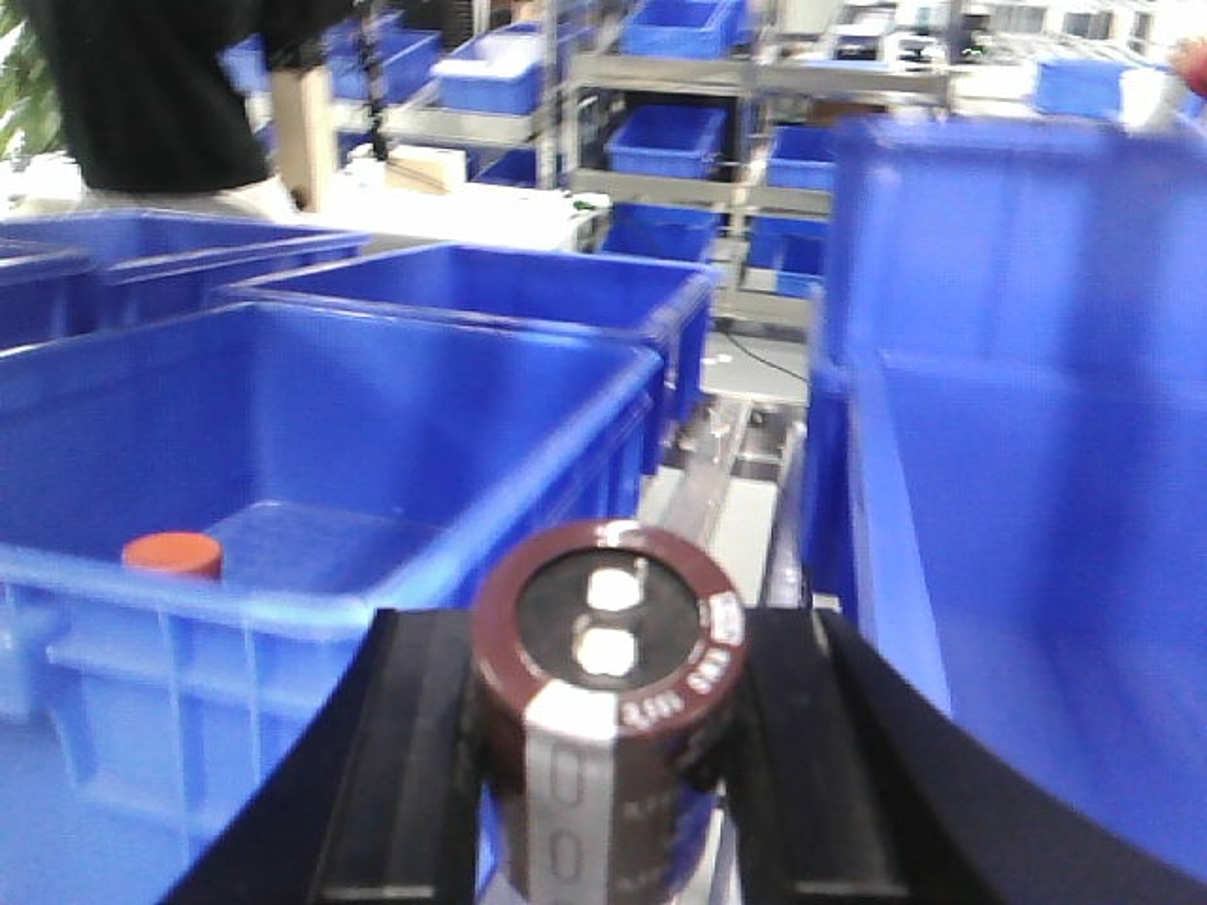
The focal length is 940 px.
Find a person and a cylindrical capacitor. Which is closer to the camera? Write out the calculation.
Person: pixel (151, 85), depth ≈ 152.3 cm
Cylindrical capacitor: pixel (608, 689), depth ≈ 9.1 cm
Comparison: 9.1 < 152.3
Answer: cylindrical capacitor
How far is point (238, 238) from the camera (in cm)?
112.2
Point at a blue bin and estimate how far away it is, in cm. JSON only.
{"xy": [342, 425], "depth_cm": 70.1}
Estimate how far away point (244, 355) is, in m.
0.688
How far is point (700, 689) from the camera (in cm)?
8.9
